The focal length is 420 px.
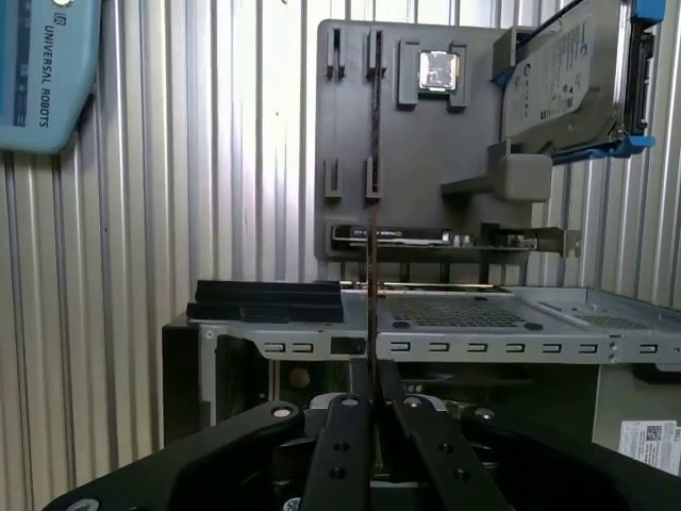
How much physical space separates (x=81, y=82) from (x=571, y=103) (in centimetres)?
37.2

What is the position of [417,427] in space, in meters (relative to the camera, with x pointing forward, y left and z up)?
(0.096, -0.017, -0.038)

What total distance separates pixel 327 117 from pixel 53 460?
0.41m

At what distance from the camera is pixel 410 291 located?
1.188 ft

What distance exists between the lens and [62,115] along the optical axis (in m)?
0.34

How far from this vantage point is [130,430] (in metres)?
0.40

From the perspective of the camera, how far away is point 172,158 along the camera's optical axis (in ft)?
1.23

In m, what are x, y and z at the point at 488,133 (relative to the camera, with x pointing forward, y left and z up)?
(0.386, -0.136, 0.117)

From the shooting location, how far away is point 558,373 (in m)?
0.30

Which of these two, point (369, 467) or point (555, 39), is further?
point (555, 39)

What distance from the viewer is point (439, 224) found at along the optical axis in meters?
0.39

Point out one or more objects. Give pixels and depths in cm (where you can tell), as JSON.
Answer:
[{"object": "tray", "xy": [426, 149], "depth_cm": 38.3}, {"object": "small square processor chip", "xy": [438, 72], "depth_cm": 36.7}, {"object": "silver hard drive", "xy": [564, 81], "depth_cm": 29.2}, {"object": "ram", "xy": [372, 213]}]

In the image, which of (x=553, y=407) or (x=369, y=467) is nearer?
(x=369, y=467)

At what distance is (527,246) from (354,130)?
0.18 m

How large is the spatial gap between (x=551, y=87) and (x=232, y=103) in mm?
262

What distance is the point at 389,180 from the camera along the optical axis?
1.258ft

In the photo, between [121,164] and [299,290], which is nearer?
[299,290]

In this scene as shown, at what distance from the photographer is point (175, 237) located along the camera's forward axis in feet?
1.26
